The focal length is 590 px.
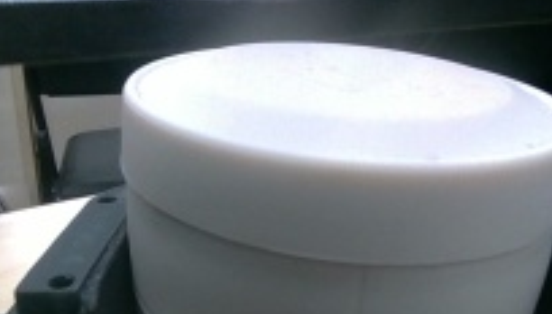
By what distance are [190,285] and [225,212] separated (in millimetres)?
12

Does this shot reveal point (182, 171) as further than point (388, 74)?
No

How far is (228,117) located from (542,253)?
0.041 meters

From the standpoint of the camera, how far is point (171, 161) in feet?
0.206

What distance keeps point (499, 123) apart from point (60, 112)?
154.4cm

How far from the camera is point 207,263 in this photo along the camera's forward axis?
64 millimetres

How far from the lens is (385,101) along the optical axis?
74 millimetres

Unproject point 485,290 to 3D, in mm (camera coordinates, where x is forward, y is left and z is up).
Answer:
(65, -23, -15)

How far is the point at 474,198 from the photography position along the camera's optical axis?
5.9 cm

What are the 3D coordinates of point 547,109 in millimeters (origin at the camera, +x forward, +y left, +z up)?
(75, -34, 6)

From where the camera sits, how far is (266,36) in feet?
0.657

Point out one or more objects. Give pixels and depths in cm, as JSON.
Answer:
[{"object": "jar", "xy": [350, 253], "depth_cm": 5.9}]

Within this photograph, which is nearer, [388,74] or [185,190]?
[185,190]

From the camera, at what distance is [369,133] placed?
6.2 centimetres

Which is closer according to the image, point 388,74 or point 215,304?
point 215,304

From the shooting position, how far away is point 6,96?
1482mm

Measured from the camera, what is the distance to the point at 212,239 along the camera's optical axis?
0.063 metres

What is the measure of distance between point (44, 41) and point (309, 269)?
0.128m
